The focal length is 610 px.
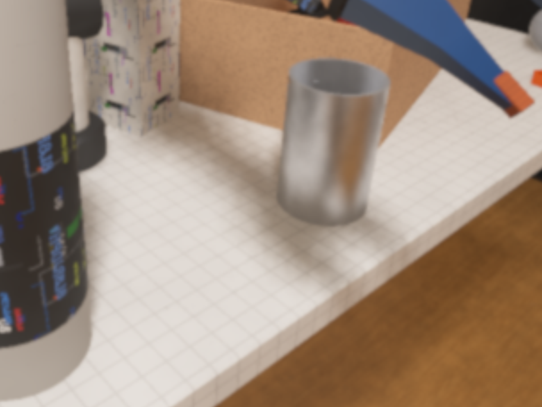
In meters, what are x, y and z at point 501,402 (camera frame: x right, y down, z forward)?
(0.515, 0.443, 1.508)

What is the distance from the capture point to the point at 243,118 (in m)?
0.64

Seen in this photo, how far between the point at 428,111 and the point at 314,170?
0.903 ft

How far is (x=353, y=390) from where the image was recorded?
148.7 centimetres

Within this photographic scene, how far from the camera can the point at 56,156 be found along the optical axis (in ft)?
0.91

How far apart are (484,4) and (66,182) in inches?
78.49

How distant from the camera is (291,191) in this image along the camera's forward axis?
0.49 metres

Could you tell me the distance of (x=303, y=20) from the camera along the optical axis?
1.836ft

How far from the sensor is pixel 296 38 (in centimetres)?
57.2

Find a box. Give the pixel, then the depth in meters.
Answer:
[134, 20], 0.529 meters

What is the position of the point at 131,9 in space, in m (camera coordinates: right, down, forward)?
(-0.125, -0.173, 0.525)

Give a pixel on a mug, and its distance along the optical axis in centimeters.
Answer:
[330,140], 45.4 centimeters

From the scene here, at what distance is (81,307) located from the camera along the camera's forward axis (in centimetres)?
34.2

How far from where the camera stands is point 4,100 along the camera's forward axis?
24.2 cm
